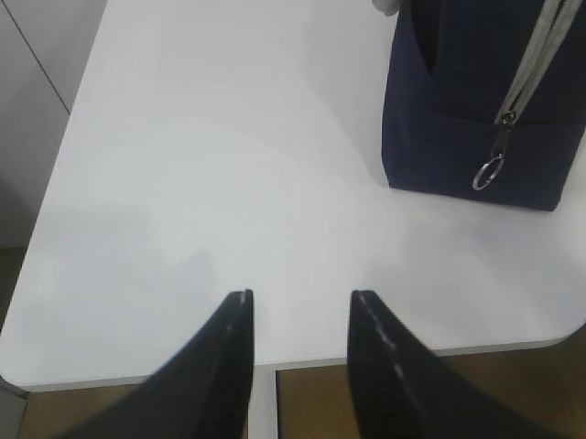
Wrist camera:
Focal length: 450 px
Distance of the lunch bag located at [477, 101] from the gripper fingertips, in meters? Roughly is fine. Leave out the unit. 0.26
